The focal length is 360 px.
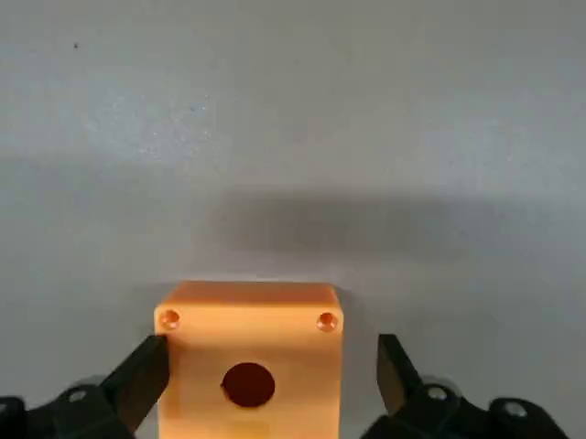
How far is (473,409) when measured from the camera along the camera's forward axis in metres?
0.10

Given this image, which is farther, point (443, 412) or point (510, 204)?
point (510, 204)

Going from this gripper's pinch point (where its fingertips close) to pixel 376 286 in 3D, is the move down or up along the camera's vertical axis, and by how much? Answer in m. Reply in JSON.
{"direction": "up", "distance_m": 0.019}

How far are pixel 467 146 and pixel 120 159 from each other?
0.541ft

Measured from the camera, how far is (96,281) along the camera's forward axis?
0.560 ft

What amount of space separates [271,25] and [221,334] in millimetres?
137

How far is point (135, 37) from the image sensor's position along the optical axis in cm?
15.7

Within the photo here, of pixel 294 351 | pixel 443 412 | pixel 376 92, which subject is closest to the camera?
pixel 443 412

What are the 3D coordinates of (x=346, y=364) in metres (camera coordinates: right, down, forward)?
(0.027, 0.073, 0.184)

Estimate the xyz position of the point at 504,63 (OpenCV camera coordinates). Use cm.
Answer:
(10.0, -7.7, 16.7)

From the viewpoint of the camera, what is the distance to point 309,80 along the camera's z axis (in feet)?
0.54

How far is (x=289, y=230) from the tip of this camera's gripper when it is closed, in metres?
0.05

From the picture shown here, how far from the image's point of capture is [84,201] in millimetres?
165

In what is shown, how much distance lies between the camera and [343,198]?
172mm

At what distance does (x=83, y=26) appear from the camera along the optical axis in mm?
155

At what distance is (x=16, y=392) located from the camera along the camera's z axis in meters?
0.18

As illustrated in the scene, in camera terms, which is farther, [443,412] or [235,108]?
[235,108]

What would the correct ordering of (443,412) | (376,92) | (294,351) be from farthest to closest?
(376,92) > (294,351) > (443,412)

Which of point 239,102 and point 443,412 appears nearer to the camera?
point 443,412

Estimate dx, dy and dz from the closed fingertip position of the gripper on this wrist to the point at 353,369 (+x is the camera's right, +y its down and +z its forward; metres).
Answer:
(0.039, 0.025, 0.028)

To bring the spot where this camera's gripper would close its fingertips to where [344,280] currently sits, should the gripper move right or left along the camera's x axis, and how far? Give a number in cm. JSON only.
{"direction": "right", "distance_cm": 3.3}

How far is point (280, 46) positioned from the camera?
0.16m

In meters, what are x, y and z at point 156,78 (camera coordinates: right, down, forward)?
(-0.063, -0.066, 0.160)

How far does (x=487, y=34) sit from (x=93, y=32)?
0.590ft

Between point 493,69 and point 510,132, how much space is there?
0.03 m

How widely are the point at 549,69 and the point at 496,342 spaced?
139 mm
